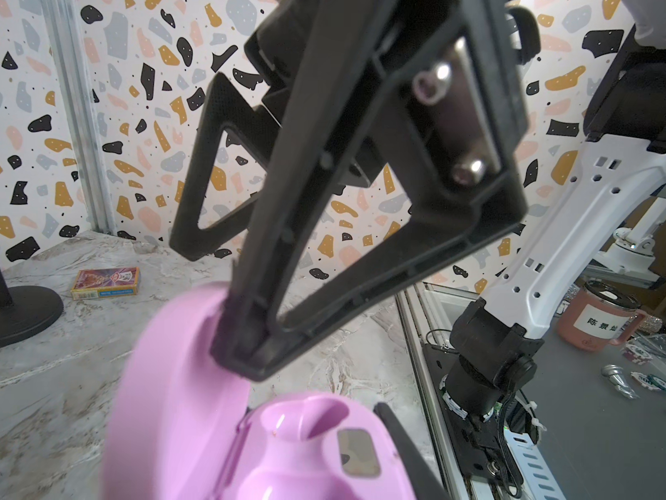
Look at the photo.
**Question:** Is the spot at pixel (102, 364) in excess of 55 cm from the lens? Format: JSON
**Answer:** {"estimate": false}

